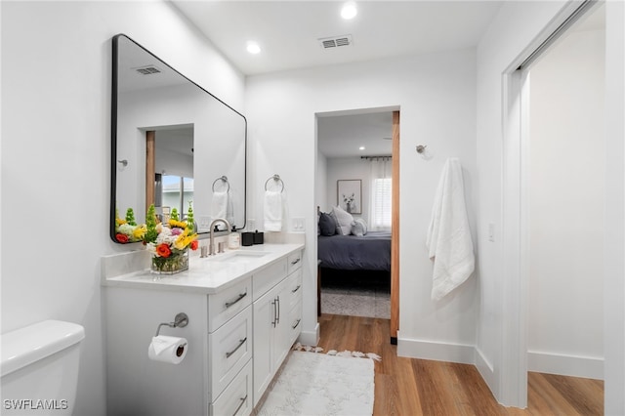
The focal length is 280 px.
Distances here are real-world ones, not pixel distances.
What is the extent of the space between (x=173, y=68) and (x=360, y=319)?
9.22 feet

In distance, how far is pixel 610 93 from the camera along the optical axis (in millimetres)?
916

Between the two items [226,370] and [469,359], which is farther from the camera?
[469,359]

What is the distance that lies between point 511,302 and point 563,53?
1.81 m

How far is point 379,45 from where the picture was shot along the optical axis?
2242 mm

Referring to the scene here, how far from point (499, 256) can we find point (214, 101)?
7.58ft

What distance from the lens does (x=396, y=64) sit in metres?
2.41

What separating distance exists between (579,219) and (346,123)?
300 cm

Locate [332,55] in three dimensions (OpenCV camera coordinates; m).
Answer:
(0.17, -1.29, 2.38)

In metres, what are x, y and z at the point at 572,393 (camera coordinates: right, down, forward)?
(1.70, 1.21, 1.85)

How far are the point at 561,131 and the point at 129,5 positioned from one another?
286 centimetres

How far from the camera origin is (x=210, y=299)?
1.20 metres

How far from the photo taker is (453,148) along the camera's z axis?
2.28 metres

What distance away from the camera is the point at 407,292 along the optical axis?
2377 millimetres

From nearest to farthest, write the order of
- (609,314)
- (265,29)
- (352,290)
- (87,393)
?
(609,314) → (87,393) → (265,29) → (352,290)

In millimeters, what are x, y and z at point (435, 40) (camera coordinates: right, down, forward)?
(944, -1290, 2176)

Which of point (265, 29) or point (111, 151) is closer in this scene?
point (111, 151)

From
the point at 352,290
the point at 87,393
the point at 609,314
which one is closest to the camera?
the point at 609,314

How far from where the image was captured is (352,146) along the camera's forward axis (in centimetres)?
579

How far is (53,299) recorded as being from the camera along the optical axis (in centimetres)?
114

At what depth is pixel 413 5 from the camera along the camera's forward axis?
1800mm

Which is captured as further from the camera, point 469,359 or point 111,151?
point 469,359

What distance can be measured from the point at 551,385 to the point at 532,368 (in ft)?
0.55
